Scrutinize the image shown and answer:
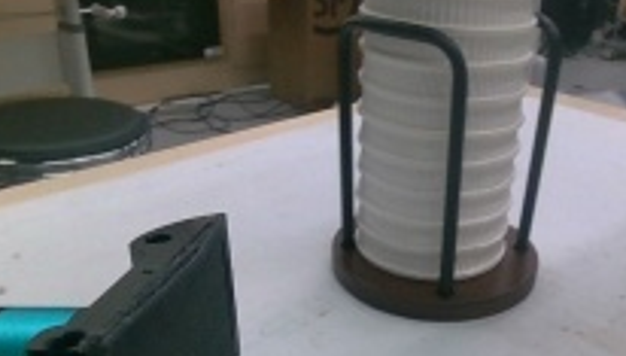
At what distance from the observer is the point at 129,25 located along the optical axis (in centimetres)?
265.3

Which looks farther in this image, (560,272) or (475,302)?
(560,272)

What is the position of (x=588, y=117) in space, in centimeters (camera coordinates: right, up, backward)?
(26.6, 6.0, -61.3)

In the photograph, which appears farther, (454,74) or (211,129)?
(211,129)

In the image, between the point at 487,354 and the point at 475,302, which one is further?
the point at 475,302

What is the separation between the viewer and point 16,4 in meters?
2.016

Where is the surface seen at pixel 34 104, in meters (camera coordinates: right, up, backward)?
(-0.496, 0.127, -1.316)

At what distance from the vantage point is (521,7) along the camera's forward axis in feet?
0.882

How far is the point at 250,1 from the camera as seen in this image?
2.920 meters

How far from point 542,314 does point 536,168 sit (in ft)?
0.237

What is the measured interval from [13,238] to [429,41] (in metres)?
0.250

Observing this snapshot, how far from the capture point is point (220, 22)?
2870 mm

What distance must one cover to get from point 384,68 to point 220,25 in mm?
2685

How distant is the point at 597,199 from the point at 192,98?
2.543 metres

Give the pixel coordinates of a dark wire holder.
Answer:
(445,156)

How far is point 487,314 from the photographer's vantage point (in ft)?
0.969

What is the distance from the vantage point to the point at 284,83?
2818 mm

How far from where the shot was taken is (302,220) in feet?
1.296
